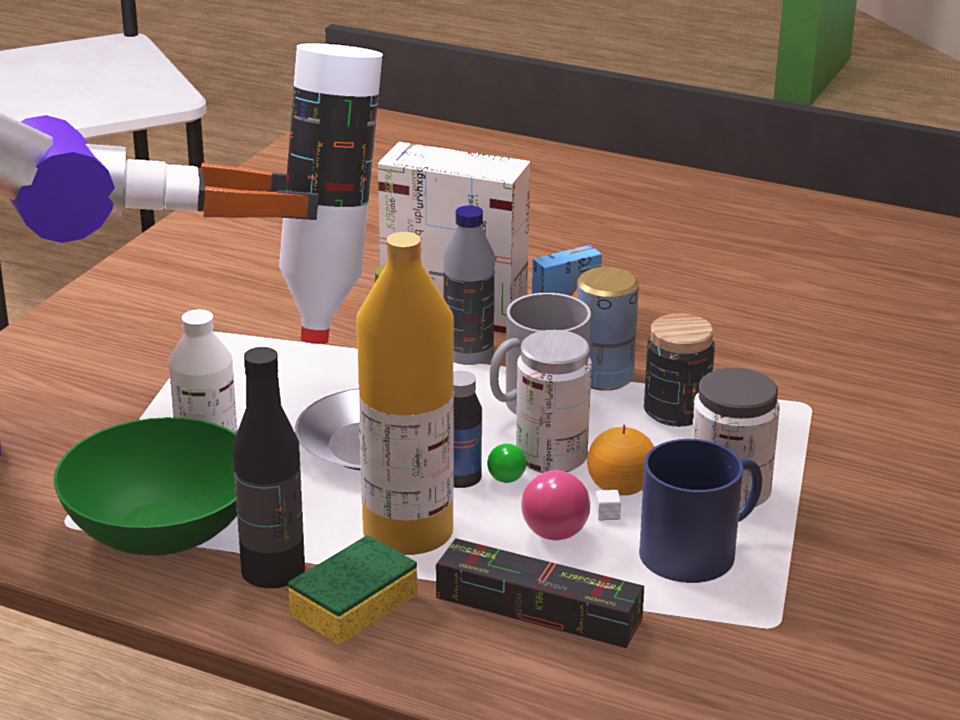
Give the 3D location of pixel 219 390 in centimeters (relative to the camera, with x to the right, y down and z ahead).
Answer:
(-25.9, 3.0, 185.7)

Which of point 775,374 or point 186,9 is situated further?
point 186,9

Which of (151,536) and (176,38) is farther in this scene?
(176,38)

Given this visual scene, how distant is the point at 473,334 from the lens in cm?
206.5

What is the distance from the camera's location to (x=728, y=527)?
1.719 m

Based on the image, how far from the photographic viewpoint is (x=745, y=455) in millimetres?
1797

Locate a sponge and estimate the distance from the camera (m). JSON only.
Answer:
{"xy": [353, 589], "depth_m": 1.658}

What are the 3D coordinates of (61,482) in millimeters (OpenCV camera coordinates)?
(-397, 116, 1771)

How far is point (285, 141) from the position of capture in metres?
2.633

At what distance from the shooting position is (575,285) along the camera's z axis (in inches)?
85.12

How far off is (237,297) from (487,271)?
13.84 inches

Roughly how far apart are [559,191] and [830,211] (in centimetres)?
35.7

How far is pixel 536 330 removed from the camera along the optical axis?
1.929 m

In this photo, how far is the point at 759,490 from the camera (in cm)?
177.7

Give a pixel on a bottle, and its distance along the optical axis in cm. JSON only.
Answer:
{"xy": [467, 431], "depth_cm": 183.7}

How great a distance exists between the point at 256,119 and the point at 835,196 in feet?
7.232

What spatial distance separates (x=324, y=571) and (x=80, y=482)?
285mm

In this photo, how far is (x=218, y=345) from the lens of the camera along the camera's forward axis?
185.4 cm

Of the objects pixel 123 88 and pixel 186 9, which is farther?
pixel 186 9
